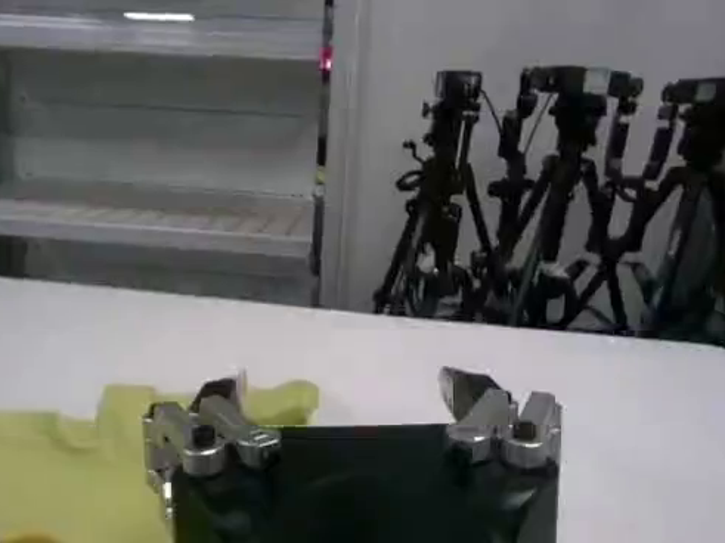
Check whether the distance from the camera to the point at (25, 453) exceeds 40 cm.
Nope.

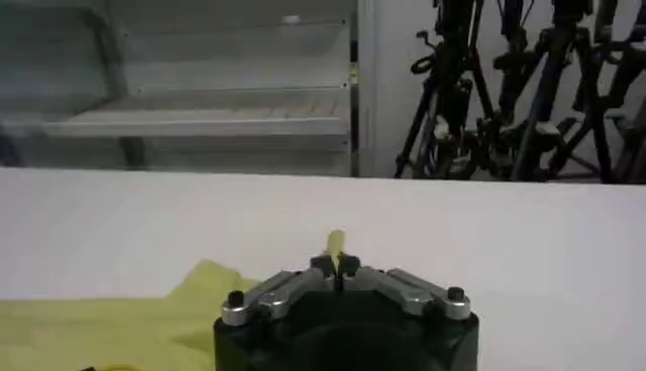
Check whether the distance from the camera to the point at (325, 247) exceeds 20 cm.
Yep.

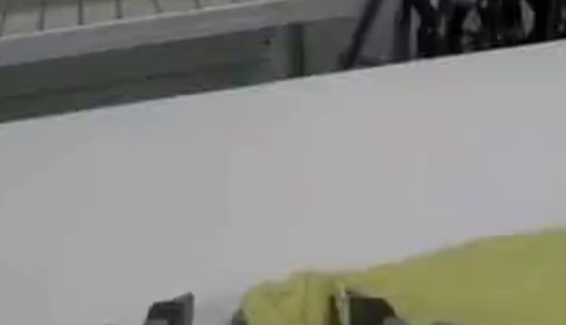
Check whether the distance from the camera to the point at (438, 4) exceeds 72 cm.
Yep.

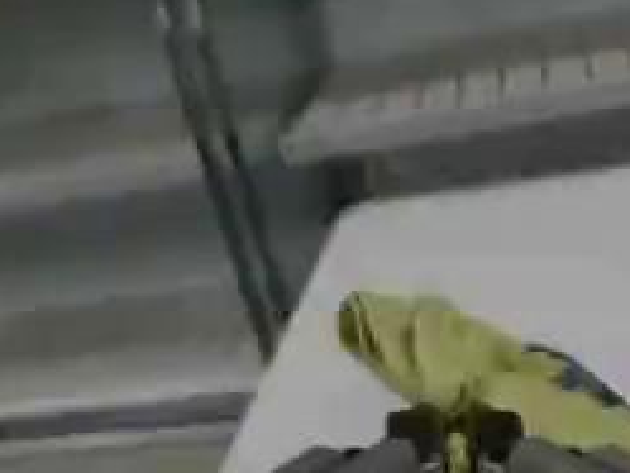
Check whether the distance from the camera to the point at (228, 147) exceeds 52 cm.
Yep.

